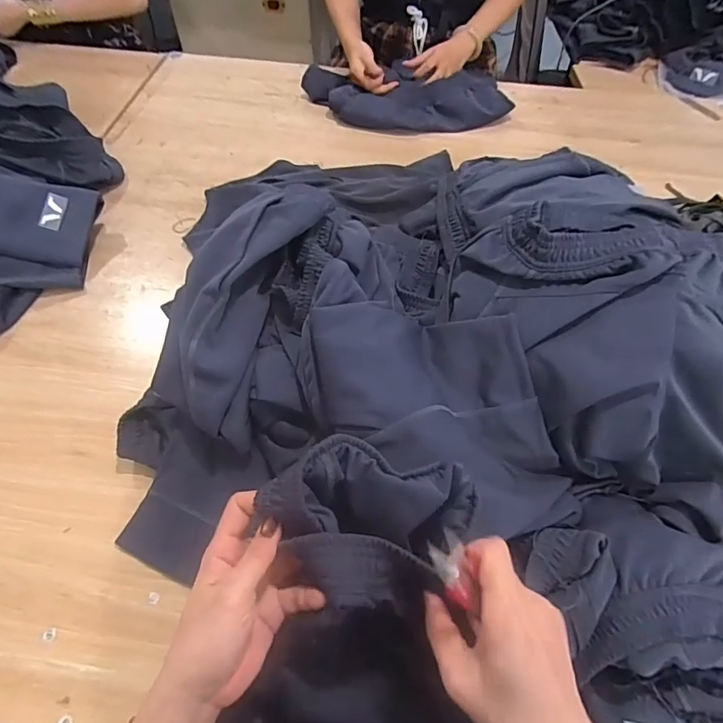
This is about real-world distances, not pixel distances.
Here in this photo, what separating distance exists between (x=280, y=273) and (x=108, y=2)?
3.119 feet

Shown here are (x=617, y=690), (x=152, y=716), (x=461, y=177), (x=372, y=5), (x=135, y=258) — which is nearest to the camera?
(x=152, y=716)

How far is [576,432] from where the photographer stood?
442mm

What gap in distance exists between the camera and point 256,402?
0.487 m

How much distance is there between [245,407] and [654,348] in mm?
378

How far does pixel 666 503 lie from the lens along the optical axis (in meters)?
0.445

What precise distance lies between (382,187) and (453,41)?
41.8 cm

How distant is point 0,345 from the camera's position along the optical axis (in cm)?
62.5

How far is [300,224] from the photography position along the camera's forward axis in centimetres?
52.1

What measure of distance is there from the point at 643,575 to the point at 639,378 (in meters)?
0.159

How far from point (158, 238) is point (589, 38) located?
1.069m

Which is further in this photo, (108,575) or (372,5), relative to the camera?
(372,5)

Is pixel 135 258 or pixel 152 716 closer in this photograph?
pixel 152 716

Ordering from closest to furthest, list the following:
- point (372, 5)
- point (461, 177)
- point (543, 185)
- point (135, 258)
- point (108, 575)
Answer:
point (108, 575) < point (543, 185) < point (461, 177) < point (135, 258) < point (372, 5)

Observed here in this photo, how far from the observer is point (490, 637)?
270 mm

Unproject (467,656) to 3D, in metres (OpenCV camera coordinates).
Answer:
(0.063, 0.176, 0.287)

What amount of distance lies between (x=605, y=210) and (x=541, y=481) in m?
0.287

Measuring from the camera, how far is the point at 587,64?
1167 millimetres

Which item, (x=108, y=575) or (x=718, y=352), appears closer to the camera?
(x=718, y=352)

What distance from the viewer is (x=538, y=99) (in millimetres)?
983

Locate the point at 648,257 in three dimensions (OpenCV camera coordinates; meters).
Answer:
(0.253, -0.092, 0.423)

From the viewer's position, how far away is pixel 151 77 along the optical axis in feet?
3.305

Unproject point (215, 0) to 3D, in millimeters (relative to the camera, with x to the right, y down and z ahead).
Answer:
(-526, -1305, 1736)
